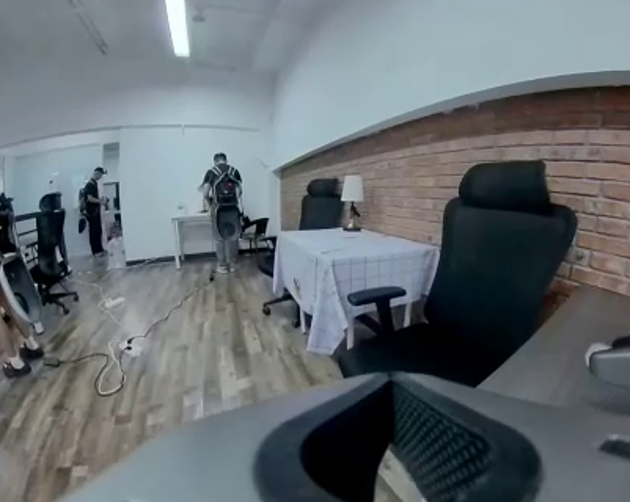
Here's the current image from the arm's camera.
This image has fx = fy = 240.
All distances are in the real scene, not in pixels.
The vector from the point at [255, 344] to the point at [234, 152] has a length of 2.92m.
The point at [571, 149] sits 0.48m from the camera.
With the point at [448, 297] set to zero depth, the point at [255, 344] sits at 0.75m.
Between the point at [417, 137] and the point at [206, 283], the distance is 2.57m.
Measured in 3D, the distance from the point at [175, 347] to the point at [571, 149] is 2.36m.
